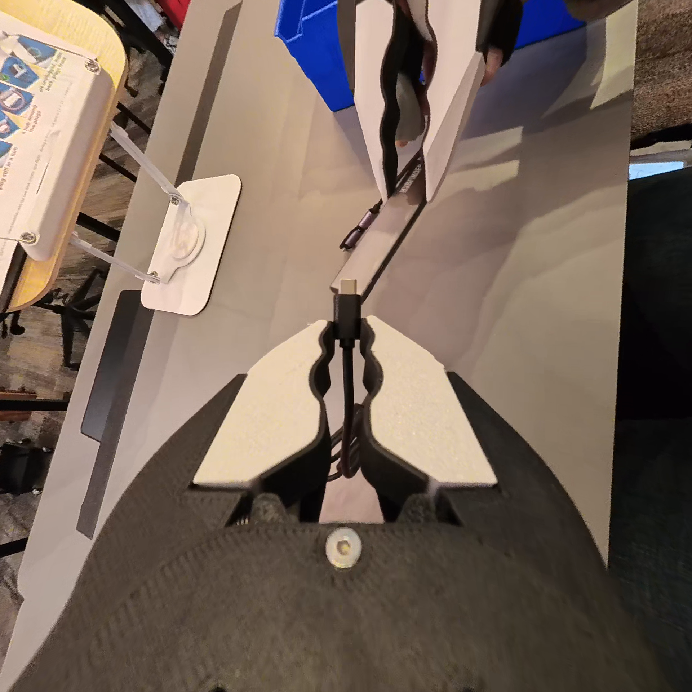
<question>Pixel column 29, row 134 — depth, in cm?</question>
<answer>28.8cm</answer>
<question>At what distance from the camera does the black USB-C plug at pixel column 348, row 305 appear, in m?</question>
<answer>0.132m</answer>
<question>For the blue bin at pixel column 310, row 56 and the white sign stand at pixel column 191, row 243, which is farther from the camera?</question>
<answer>The white sign stand</answer>
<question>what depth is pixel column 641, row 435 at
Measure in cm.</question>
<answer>25.2cm</answer>
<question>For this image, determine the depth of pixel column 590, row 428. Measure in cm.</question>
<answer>20.9cm</answer>
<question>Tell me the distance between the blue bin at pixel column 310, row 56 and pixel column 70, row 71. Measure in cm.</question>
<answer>25.0cm</answer>
